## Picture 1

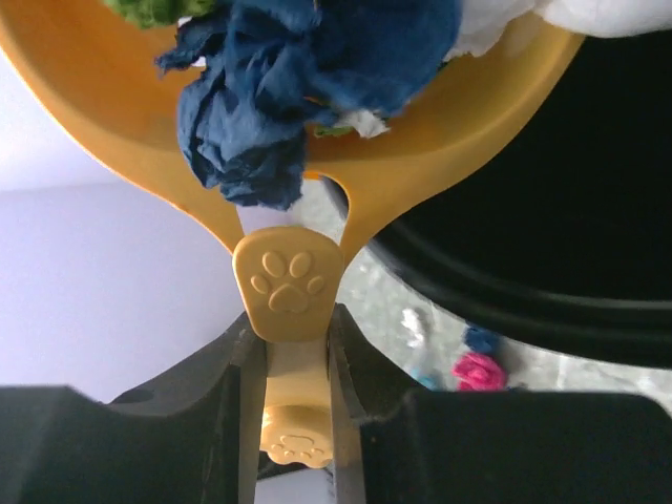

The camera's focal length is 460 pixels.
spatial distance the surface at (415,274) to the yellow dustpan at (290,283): 0.122m
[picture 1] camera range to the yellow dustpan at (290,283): 0.101m
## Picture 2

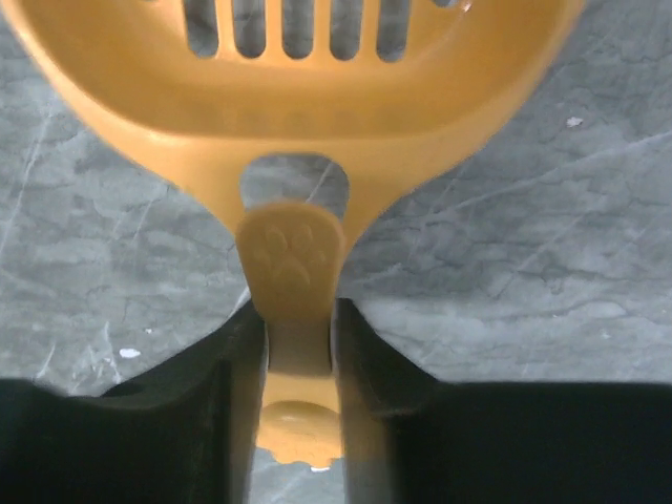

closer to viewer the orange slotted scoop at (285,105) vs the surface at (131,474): the surface at (131,474)
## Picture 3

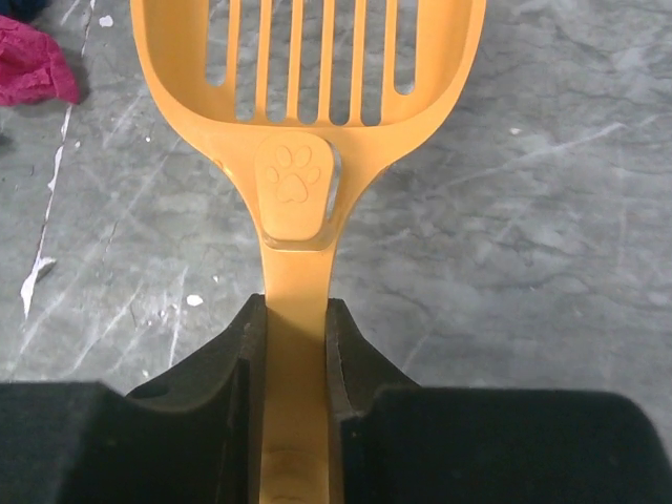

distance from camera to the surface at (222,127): 0.111m
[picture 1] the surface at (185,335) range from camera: 0.973m
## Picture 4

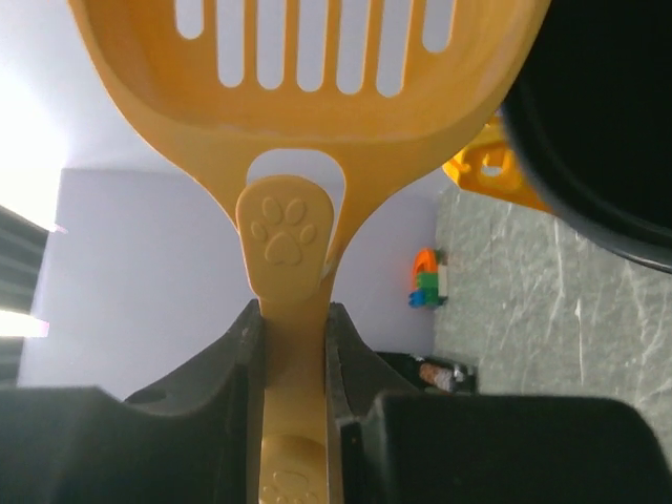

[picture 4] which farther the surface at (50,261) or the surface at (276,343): the surface at (50,261)
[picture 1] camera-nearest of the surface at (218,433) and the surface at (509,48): the surface at (218,433)
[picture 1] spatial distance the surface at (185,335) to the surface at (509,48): 0.981m
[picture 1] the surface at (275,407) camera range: 0.136m
